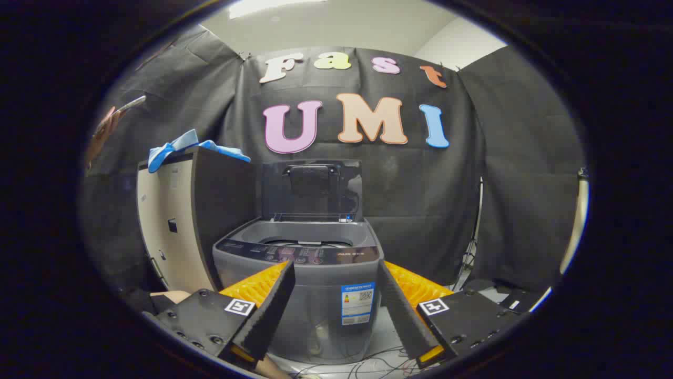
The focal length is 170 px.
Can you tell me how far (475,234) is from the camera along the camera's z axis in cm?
82.6

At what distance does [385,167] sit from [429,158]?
0.25m

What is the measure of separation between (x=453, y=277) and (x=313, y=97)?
151.8cm

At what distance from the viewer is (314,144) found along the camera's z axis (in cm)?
75.2

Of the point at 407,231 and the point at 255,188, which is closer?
the point at 255,188

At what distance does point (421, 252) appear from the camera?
822 millimetres

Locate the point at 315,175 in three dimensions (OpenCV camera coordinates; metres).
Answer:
(-0.084, -0.083, 0.574)

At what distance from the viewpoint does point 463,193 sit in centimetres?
80.0

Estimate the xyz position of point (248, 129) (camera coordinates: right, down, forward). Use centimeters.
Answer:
(-47.4, -39.6, 73.3)

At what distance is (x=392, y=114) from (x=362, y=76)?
322mm

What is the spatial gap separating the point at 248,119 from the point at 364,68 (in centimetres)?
72.6

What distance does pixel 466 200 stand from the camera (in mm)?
806

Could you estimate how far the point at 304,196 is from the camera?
583 mm

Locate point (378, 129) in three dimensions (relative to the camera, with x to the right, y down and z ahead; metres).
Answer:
(0.180, -0.367, 0.752)

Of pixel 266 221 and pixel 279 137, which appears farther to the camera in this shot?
pixel 279 137

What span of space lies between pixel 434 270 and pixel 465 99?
4.272 feet

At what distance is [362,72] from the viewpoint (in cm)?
72.2

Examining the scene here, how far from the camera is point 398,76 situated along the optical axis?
0.73 meters

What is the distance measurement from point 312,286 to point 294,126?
0.77 metres

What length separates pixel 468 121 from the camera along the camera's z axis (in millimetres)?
759

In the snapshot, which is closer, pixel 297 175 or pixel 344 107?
pixel 297 175
